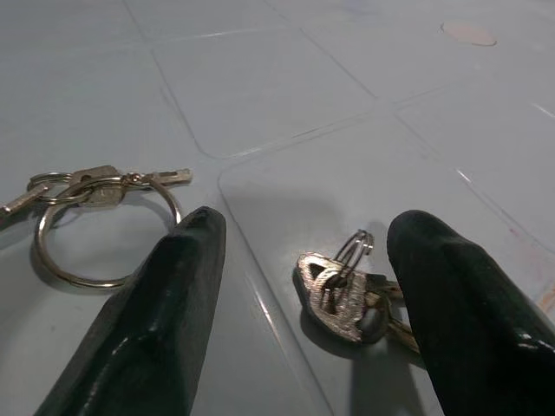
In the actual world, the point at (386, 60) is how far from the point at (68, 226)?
20 centimeters

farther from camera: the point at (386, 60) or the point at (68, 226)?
the point at (386, 60)

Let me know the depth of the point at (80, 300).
10 centimeters

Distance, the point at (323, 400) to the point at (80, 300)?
7 centimeters

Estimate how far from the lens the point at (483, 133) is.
18 centimeters

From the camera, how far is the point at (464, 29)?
30 centimeters

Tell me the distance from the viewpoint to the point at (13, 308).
9 centimeters

